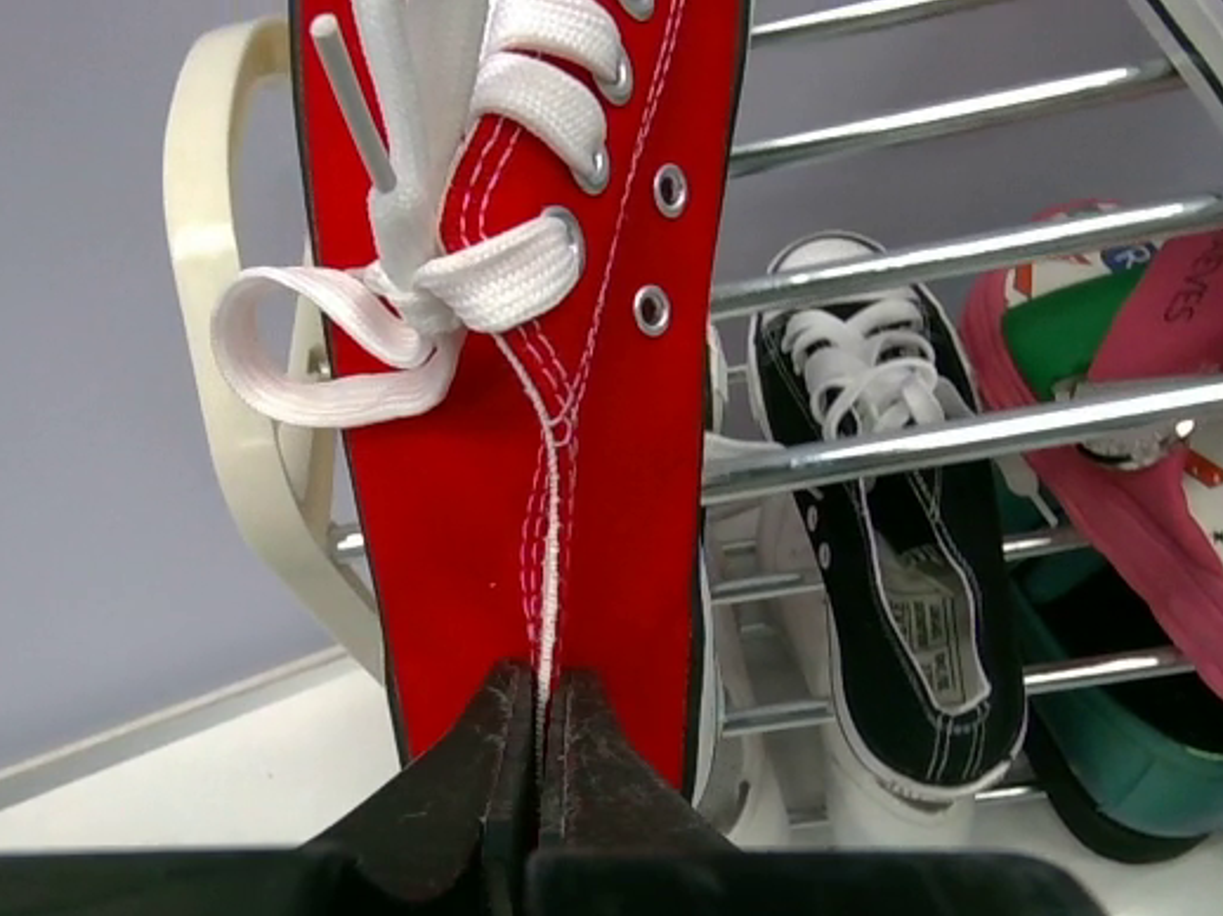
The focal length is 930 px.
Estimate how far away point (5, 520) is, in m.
0.447
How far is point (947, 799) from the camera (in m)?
0.308
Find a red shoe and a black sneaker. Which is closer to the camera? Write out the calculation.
Red shoe: at (544, 208), depth: about 14.0 cm
Black sneaker: at (917, 655), depth: about 29.0 cm
Compare the depths: 14.0 < 29.0
Closer to the camera: red shoe
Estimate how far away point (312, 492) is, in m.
0.214
